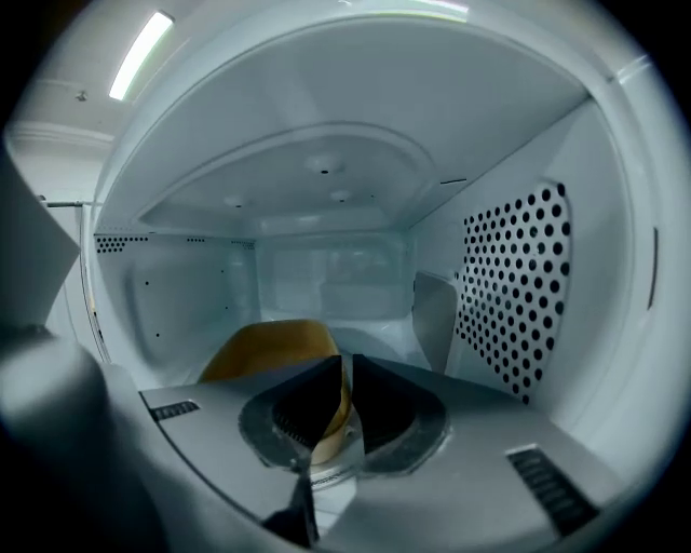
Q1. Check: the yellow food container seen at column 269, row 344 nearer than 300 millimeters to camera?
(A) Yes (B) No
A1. (A)

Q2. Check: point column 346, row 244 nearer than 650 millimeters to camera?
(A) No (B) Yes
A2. (B)

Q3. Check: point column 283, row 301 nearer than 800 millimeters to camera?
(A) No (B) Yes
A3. (B)

